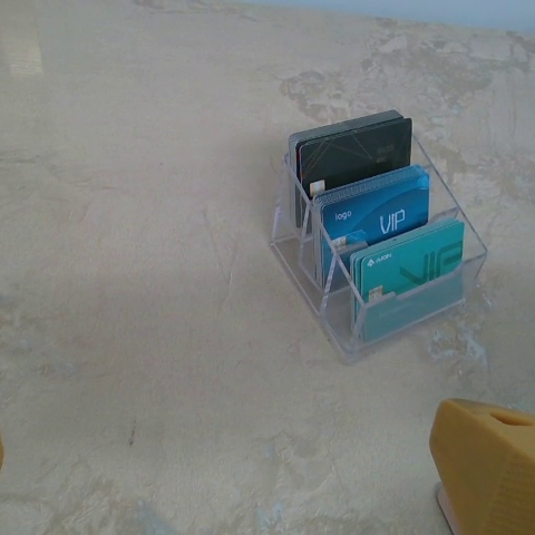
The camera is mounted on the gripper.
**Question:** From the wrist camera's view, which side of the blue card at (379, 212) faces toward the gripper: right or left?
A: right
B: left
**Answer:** B

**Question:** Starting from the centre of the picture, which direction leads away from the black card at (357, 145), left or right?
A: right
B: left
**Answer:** B

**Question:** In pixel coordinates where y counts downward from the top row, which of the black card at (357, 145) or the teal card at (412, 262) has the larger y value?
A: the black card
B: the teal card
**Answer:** B

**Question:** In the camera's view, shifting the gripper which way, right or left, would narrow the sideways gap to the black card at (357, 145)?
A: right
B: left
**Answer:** A

